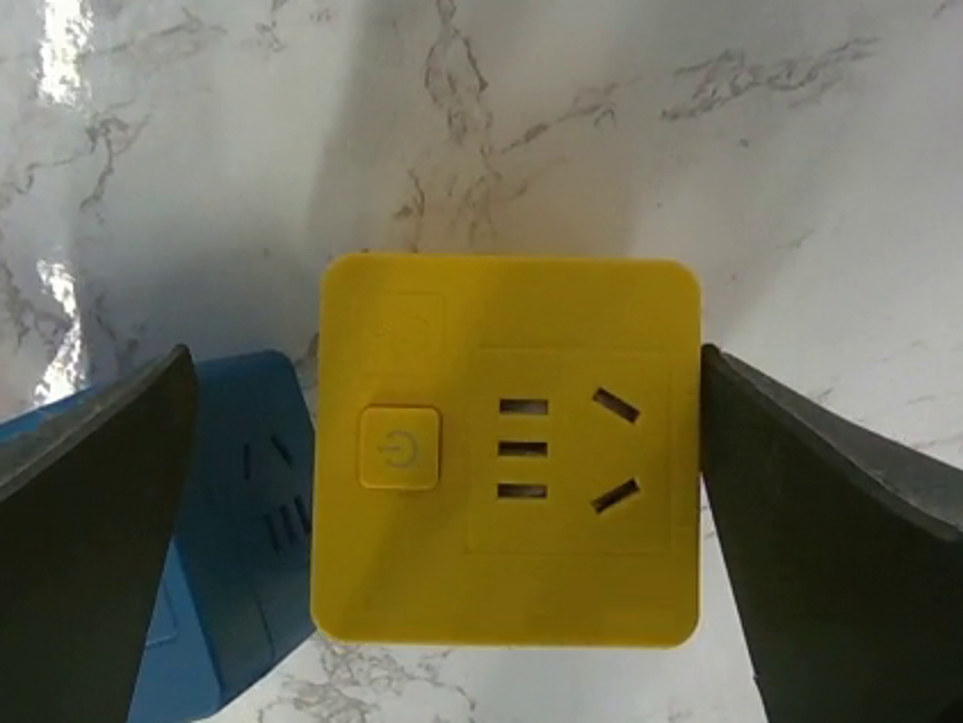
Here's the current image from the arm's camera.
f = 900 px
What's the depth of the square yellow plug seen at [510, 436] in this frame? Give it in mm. around 136 mm
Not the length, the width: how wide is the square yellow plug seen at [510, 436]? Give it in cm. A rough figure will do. around 6 cm
